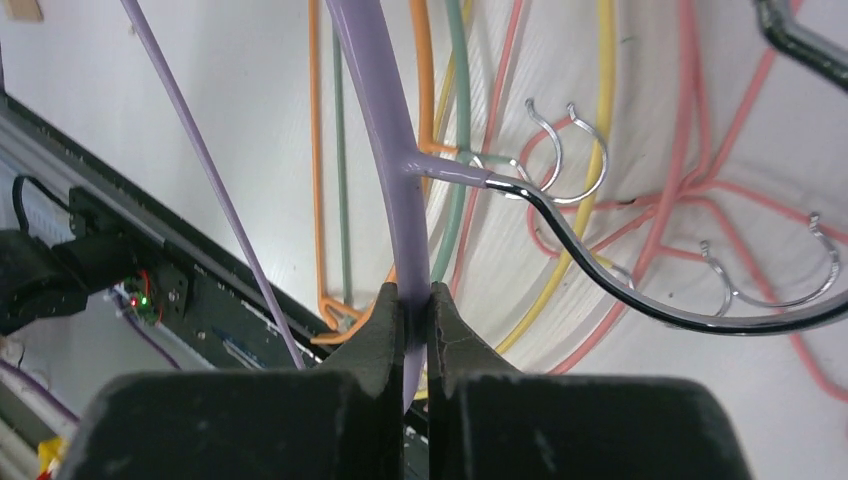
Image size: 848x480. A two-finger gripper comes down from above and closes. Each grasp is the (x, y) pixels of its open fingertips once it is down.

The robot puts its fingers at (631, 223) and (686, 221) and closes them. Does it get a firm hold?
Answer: Yes

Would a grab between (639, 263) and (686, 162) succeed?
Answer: No

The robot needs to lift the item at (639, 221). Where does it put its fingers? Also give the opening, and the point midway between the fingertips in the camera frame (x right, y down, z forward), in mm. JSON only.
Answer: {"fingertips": [[620, 232], [695, 224]], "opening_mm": 40, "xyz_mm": [139, -8, 254]}

